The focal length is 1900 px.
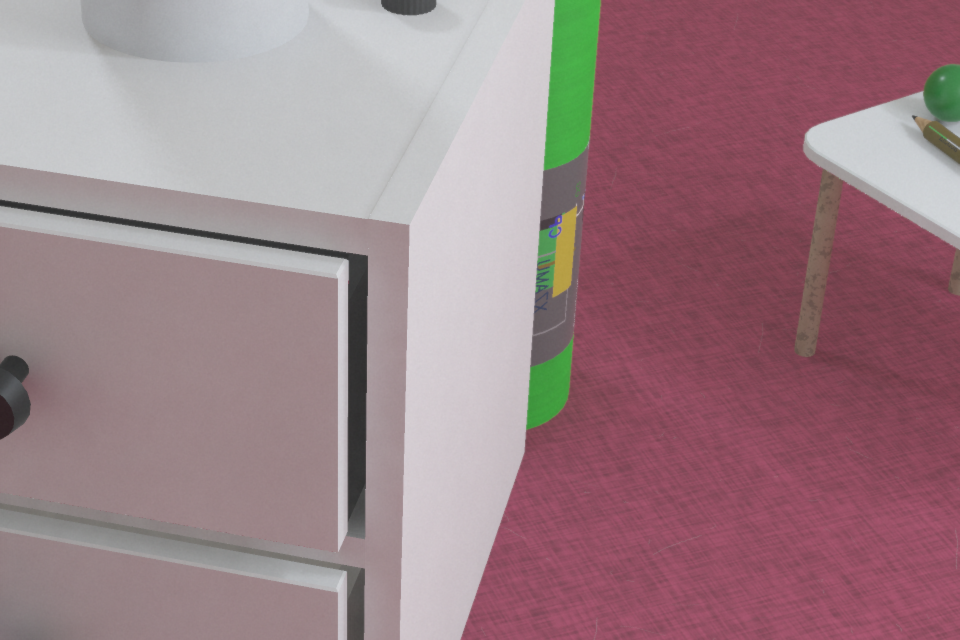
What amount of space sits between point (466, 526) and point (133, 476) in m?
0.19

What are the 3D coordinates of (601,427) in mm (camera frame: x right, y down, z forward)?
(64, 57, 1006)

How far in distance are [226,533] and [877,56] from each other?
2.791 feet

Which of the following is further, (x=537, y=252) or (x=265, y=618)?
(x=537, y=252)

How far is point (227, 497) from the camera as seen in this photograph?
0.68 metres

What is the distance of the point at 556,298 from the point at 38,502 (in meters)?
0.33

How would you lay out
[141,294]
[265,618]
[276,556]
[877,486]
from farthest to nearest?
[877,486] → [276,556] → [265,618] → [141,294]

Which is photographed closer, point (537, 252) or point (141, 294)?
point (141, 294)

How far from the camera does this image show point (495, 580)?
2.951 ft

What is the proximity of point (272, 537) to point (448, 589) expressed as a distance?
0.470ft

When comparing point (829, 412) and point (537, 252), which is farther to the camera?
point (829, 412)

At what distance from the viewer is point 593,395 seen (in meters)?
1.03

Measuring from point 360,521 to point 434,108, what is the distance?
15.3cm

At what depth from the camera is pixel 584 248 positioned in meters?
1.16

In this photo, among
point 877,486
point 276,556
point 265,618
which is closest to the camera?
point 265,618

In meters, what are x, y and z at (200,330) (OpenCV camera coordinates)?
(-0.094, 0.004, 0.642)

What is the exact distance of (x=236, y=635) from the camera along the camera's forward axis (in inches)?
28.12

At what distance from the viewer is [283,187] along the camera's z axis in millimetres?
633

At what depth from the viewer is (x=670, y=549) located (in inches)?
36.37

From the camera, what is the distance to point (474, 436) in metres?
0.81

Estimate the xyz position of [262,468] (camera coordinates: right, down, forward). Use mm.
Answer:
(-76, 52, 668)

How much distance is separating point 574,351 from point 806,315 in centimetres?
13.0

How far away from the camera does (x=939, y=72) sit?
1017 mm
